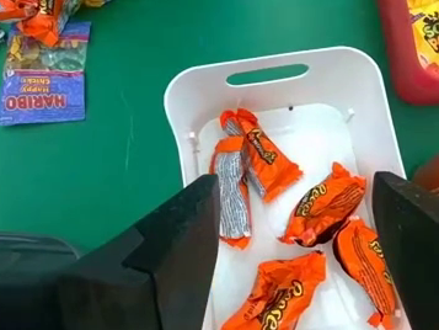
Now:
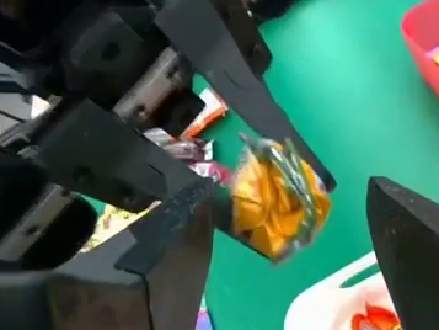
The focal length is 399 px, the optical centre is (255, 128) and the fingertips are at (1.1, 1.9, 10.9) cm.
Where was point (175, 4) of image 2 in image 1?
out of view
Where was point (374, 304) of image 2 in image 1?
[246, 109]
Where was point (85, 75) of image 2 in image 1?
out of view
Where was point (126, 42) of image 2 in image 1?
out of view
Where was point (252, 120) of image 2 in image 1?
out of view
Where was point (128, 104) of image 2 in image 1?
out of view
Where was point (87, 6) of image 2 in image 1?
out of view
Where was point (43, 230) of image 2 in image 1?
out of view
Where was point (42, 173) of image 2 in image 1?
out of view
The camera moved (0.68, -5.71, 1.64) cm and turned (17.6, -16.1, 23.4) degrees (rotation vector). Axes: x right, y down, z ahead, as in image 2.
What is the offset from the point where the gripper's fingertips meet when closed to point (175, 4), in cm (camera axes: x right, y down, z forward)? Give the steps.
Match in image 1: out of view, so can't triangulate
Depth by eye: about 13.3 cm
Right of the camera = (x - centre x) * depth / focal length = (175 - 255) * 13.3 / 399 = -2.7 cm
Down from the camera = (y - centre y) * depth / focal length = (4 - 128) * 13.3 / 399 = -4.1 cm
From the fingertips = (right, down, depth) - fingertips = (-2.7, -4.1, 13.3) - (1.1, 1.9, 10.9) = (-3.8, -6.0, 2.4) cm
If I closed now, would that point be between the fingertips? no
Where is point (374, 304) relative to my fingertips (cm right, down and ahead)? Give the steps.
Match in image 1: (246, 109)
Lens distortion: small
Corrected for the turn = (246, 109) rotated by (-17.6, 16.1, -23.4) degrees = (379, 214)
Parallax in y = 214 - 304 = -90 px
Pixels from centre = 214 - 128 = 86 px
Depth = (focal length * move down - pixels from centre * move ahead) / parallax = (399 * (-5.71) - 86 * 1.64) / (-90) = (-2278.29 - 141.04) / (-90) = -2419.33 / (-90) = 26.9 cm
Right of the camera: about 8.1 cm
Down from the camera: about 12.0 cm
From the fingertips = (right, down, depth) - fingertips = (8.1, 12.0, 26.9) - (1.1, 1.9, 10.9) = (7.0, 10.1, 16.0) cm
If I closed now, would that point be between the fingertips? no
